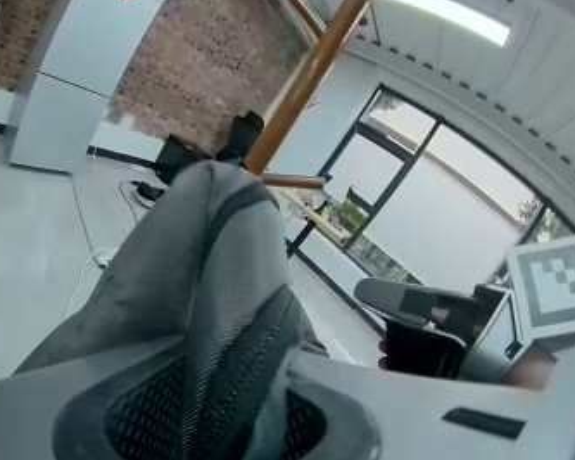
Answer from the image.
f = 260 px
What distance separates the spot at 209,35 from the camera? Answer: about 210 cm
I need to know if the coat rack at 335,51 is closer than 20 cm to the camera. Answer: no
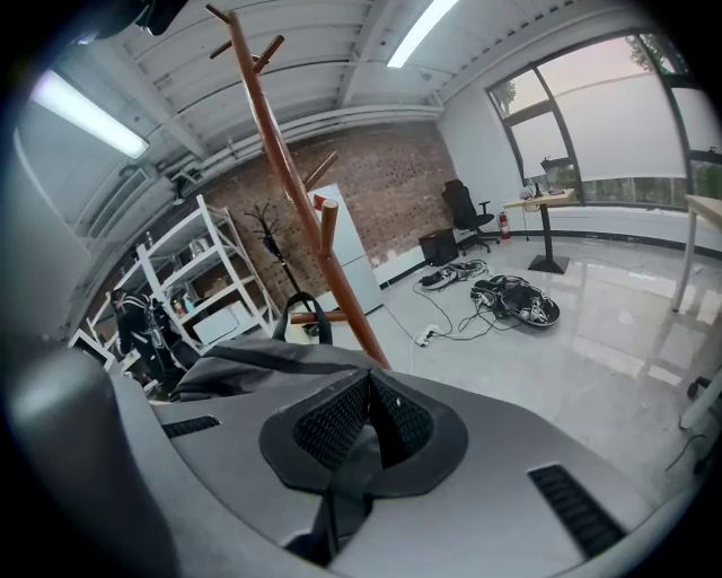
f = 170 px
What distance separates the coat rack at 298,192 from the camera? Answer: about 21 cm
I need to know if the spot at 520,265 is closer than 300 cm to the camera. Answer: yes
